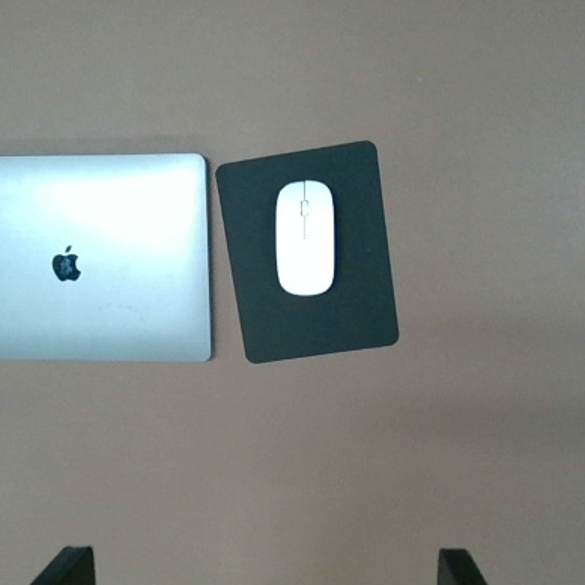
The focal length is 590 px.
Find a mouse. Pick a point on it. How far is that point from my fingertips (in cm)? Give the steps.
Where the fingertips would meet: at (265, 578), depth: about 16.4 cm
Mouse: at (306, 205), depth: about 58.3 cm
Ahead = object depth - fingertip depth = 58.3 - 16.4 = 41.9 cm
Right of the fingertips: about 1.4 cm
Down from the fingertips: about -21.5 cm
Total distance = sqrt(ahead^2 + right^2 + down^2) = sqrt(41.9^2 + 1.4^2 + (-21.5)^2) = 47.1 cm
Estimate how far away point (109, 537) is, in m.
0.68
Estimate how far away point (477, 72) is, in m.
0.56
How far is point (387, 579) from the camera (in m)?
0.67
